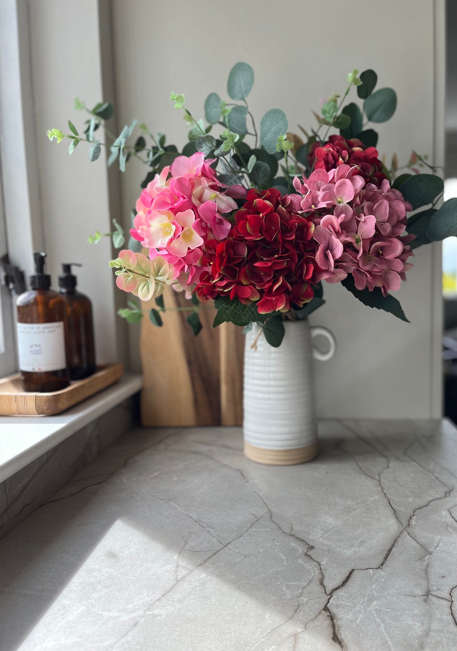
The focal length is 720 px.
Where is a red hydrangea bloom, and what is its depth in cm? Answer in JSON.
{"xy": [263, 256], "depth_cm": 88.4}
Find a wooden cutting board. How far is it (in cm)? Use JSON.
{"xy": [191, 368], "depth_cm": 123.3}
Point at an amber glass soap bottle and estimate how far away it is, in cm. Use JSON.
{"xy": [41, 334], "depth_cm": 102.9}
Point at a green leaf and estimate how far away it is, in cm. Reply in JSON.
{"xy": [375, 299], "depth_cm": 94.2}
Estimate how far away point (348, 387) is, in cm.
125.6
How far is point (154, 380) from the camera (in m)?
1.247
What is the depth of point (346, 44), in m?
1.184
